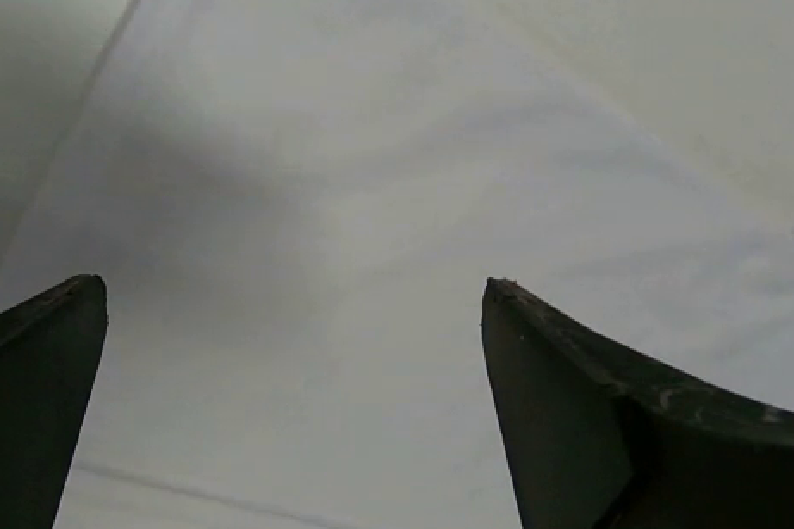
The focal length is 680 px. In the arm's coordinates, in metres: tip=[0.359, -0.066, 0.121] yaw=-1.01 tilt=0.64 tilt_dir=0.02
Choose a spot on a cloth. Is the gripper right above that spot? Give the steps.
Cloth: at (305, 159)
Spot straight below the gripper: (197, 169)
Error right in the picture ≈ 0.040 m
Error up in the picture ≈ 0.001 m
Picture right, in the arm's axes = (cos(yaw), sin(yaw)) = (cos(-1.01), sin(-1.01)) = (0.532, -0.847)
Picture up, in the arm's axes = (-sin(yaw), cos(yaw)) = (0.847, 0.532)
Move = error right × picture right + error up × picture up = 0.040 × (0.532, -0.847) + 0.001 × (0.847, 0.532) = (0.022, -0.033) m
Target = tip + move = (0.359, -0.066) + (0.022, -0.033) = (0.381, -0.099) m
Length of the move = √(0.022² + (-0.033)²) = 0.040 m
Lined up (within 0.02 m)? 0.040 ≥ 0.02, so no
